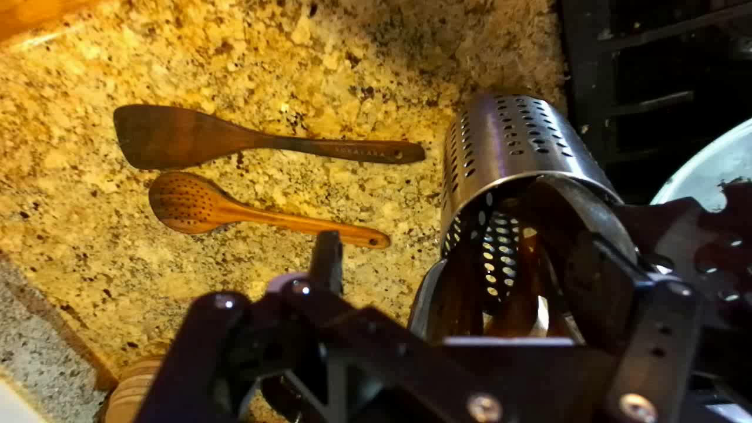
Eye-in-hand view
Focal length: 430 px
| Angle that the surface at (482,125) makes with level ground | 89° |
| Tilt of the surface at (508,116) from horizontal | 89° |
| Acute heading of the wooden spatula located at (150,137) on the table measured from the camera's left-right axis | 3° |
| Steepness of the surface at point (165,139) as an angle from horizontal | 2° |
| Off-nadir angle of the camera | 33° |
